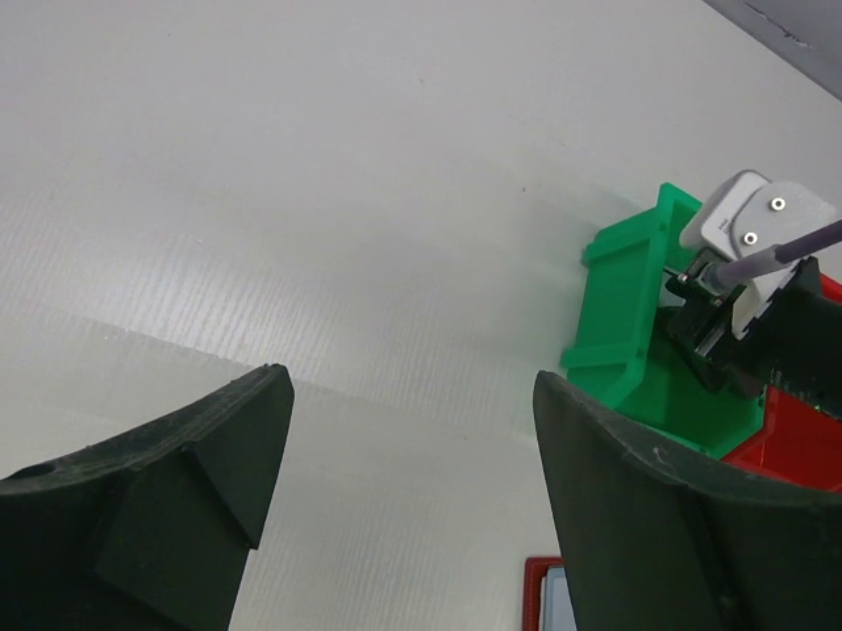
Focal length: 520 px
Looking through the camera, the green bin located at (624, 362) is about 0.321 m away.
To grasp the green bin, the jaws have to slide right.
